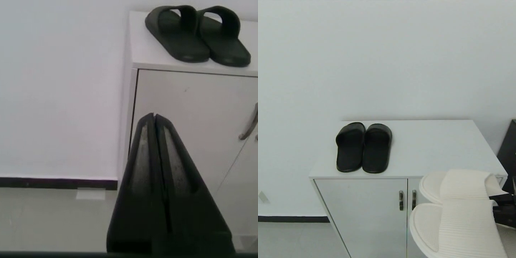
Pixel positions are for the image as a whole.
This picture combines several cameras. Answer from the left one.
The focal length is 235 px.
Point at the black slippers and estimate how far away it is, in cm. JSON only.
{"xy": [198, 32], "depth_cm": 37.4}
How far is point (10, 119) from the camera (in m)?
0.654
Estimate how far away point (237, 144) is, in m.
0.425
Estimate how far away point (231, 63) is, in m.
0.325
